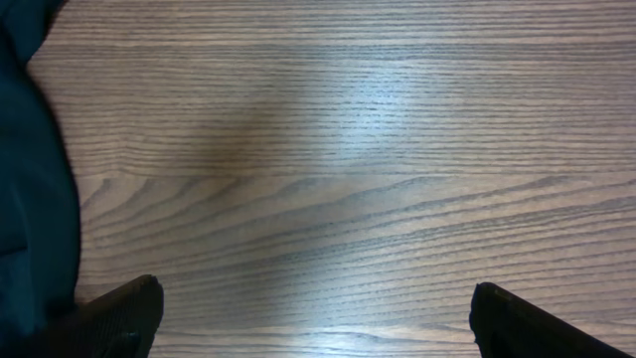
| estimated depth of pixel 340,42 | 22.0 centimeters |
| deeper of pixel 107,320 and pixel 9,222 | Pixel 9,222 |
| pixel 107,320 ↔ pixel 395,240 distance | 20.3 centimeters |
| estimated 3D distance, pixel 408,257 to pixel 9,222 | 28.3 centimeters |
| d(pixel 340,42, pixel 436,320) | 22.5 centimeters |
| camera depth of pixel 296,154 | 23.2 centimeters |
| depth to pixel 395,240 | 24.5 centimeters |
